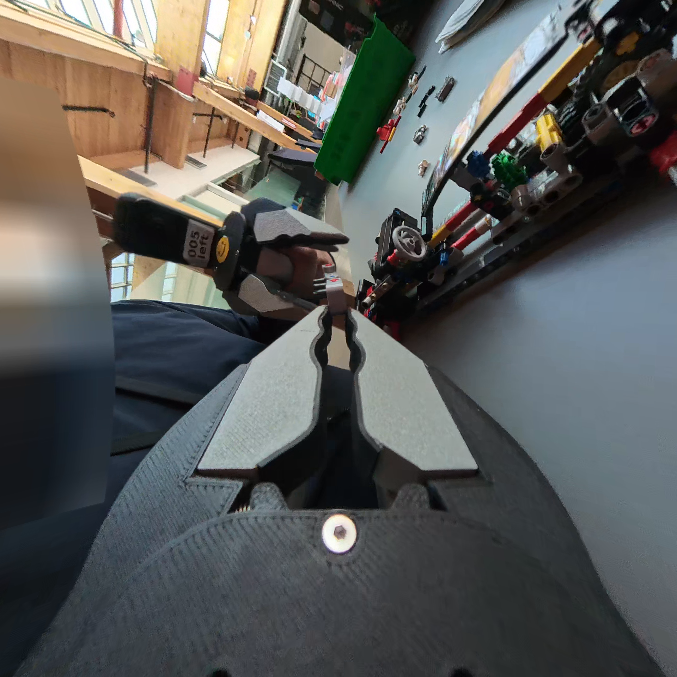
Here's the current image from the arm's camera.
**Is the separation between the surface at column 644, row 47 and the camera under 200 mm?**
yep

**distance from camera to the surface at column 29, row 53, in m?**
The camera is 2.600 m from the surface at column 29, row 53.

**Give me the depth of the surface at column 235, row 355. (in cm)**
Close to 34.2 cm.

